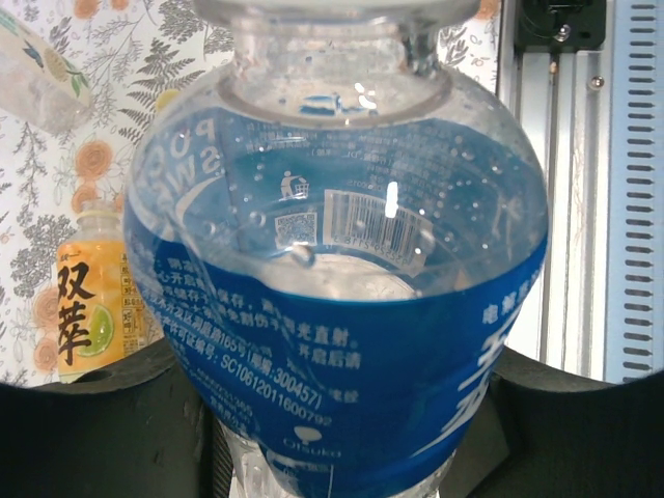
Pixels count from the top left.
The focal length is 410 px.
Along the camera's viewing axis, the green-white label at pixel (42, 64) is 34 centimeters out.
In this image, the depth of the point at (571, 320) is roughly 31 centimeters.
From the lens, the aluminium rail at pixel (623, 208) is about 32 centimeters away.
